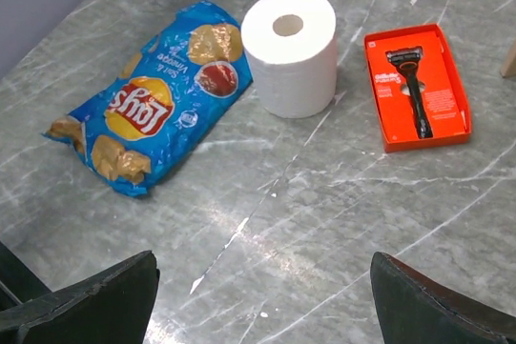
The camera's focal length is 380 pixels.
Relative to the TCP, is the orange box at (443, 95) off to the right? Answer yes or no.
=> Yes.
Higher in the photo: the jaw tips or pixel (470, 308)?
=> The jaw tips are higher in the photo.
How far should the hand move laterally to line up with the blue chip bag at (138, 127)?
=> It comes to 0.179 meters left.
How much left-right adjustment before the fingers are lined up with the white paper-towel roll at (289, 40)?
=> 0.017 meters right, roughly.
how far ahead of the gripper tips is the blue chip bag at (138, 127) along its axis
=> About 0.322 meters.
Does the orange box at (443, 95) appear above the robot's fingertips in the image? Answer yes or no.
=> Yes.
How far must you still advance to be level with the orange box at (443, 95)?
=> Estimated 0.325 meters.
